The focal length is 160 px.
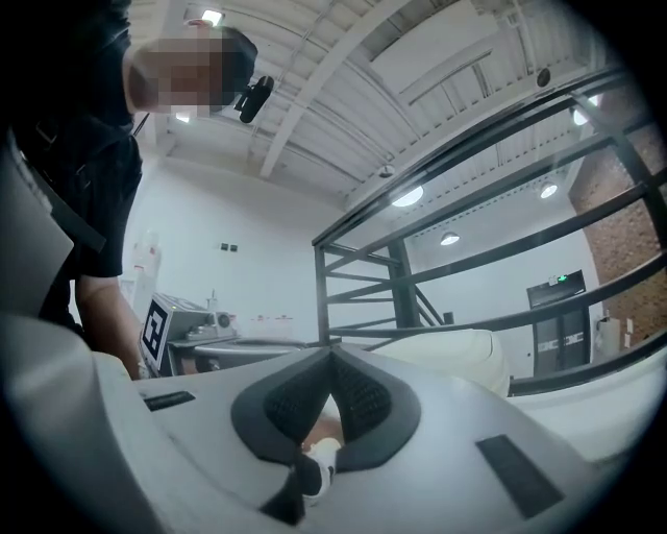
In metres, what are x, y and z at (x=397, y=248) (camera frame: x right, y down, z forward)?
(0.783, -0.200, 1.828)

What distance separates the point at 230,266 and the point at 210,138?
2.369m

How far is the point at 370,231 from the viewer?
4322 mm

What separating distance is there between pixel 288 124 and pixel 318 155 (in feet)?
3.322

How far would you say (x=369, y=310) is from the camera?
336.4 centimetres

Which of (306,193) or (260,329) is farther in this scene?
(306,193)

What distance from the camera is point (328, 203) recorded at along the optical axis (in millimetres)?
3578

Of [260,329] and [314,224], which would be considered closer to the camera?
[260,329]

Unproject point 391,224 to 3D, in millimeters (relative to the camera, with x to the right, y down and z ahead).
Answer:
(1979, -1377, 5090)

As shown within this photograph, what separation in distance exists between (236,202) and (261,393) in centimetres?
295.9

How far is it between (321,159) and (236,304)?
2999 millimetres

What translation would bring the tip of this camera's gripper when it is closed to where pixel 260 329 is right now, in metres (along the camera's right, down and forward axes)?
(-0.994, 0.822, 1.850)

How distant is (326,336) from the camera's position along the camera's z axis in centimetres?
94.6

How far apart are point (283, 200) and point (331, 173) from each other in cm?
124.2

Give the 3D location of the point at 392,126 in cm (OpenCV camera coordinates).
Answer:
(103.7, -242.7, 213.3)

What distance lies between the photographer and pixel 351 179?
3341mm

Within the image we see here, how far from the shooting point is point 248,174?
2.530m

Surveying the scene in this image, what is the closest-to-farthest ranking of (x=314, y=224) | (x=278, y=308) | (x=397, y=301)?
1. (x=397, y=301)
2. (x=278, y=308)
3. (x=314, y=224)

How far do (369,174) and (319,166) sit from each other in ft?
3.771

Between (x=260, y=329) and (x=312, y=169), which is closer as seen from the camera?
(x=260, y=329)

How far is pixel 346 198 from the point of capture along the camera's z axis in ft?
12.816

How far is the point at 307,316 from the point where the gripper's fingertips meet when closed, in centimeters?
254.1

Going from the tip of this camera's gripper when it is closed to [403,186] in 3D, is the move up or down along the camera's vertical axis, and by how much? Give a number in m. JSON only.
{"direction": "up", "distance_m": 0.400}

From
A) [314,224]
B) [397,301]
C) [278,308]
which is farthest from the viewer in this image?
[314,224]

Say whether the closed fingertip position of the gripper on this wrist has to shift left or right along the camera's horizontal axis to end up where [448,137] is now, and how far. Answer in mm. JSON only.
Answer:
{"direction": "right", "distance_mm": 2023}

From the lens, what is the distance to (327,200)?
11.751ft

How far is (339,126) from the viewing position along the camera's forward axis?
2.149 meters
